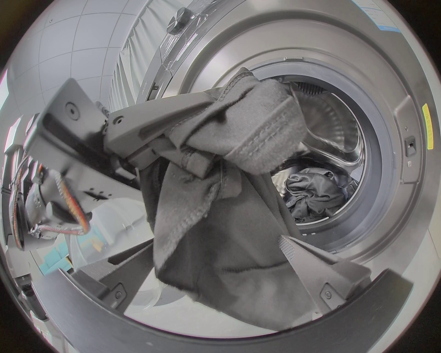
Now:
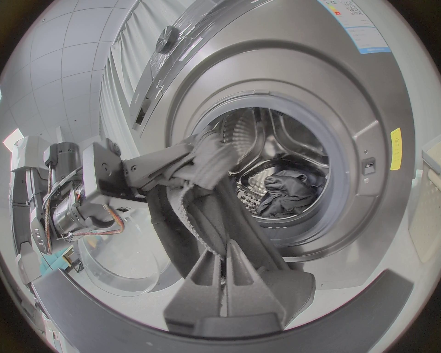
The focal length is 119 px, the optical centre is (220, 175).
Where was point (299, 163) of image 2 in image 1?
[320, 161]
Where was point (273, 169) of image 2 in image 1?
[290, 169]
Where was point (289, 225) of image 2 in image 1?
[319, 230]
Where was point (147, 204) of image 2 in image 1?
[140, 193]
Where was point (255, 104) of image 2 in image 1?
[288, 72]
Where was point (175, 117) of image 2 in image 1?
hidden
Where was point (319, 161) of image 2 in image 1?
[341, 159]
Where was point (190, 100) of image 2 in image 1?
[204, 79]
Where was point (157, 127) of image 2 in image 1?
hidden
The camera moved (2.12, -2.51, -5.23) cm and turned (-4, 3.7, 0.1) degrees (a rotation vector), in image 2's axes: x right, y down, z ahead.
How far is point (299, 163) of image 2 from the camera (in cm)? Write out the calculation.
In image 1: (320, 161)
Lens distortion: too large to triangulate
Estimated depth: about 39.9 cm
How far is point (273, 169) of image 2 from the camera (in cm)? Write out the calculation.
In image 1: (290, 169)
Lens distortion: too large to triangulate
Estimated depth: about 47.5 cm
